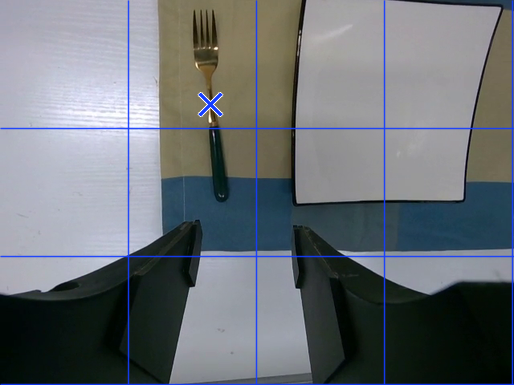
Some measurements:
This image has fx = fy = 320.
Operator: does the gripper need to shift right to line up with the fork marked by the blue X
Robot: No.
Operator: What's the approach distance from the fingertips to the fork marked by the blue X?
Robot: Around 19.8 cm.
